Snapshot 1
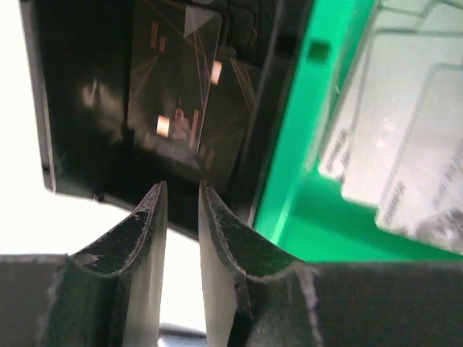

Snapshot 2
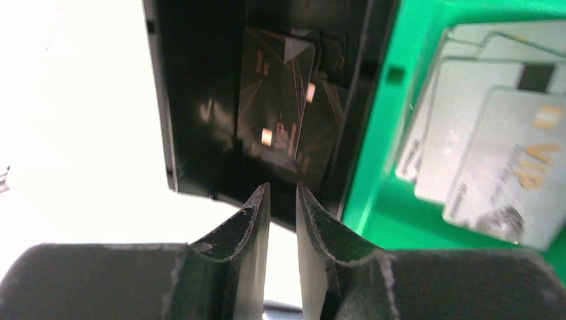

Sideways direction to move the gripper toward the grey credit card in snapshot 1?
Right.

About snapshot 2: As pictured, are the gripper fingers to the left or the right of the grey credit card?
Left.

